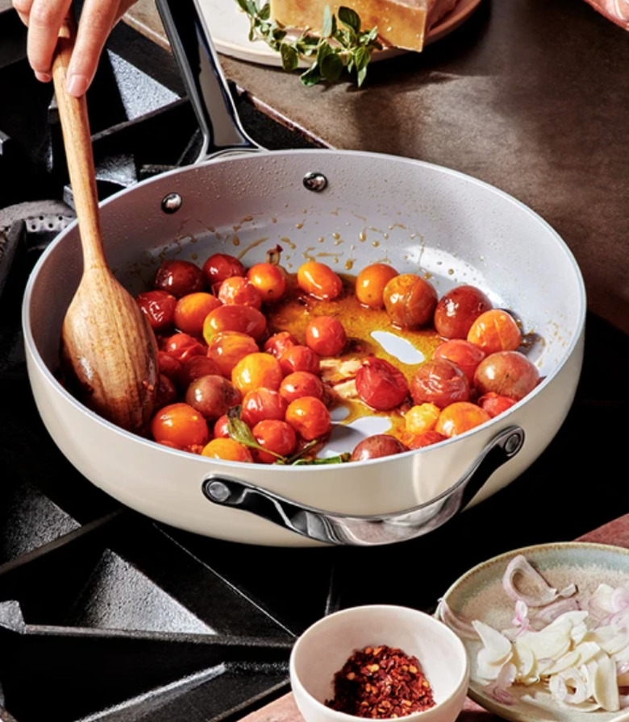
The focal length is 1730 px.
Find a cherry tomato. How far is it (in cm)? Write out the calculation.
Location: (506, 375)
Endpoints: (474, 374), (539, 375)
Size in the image = √((539 - 474)² + (375 - 374)²) = 65 px
Real size ≈ 3.2 cm
Depth = focal length × real size / size in the image = 1730 × 3.2 / 65 = 85.2 cm
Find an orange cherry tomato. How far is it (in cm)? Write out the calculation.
Location: (235, 321)
Endpoints: (203, 322), (265, 320)
Size in the image = √((265 - 203)² + (322 - 320)²) = 62 px
Real size ≈ 3.3 cm
Depth = focal length × real size / size in the image = 1730 × 3.3 / 62 = 92.1 cm
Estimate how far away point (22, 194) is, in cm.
107.9
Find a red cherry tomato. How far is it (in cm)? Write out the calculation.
Location: (439, 383)
Endpoints: (410, 383), (468, 384)
Size in the image = √((468 - 410)² + (384 - 383)²) = 58 px
Real size ≈ 2.9 cm
Depth = focal length × real size / size in the image = 1730 × 2.9 / 58 = 86.5 cm
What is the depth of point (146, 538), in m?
0.82
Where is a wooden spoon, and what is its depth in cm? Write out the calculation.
Location: (97, 296)
Endpoints: (65, 22), (127, 429)
Size in the image = √((127 - 65)² + (429 - 22)²) = 412 px
Real size ≈ 19.7 cm
Depth = focal length × real size / size in the image = 1730 × 19.7 / 412 = 82.7 cm
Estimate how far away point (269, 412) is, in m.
0.84
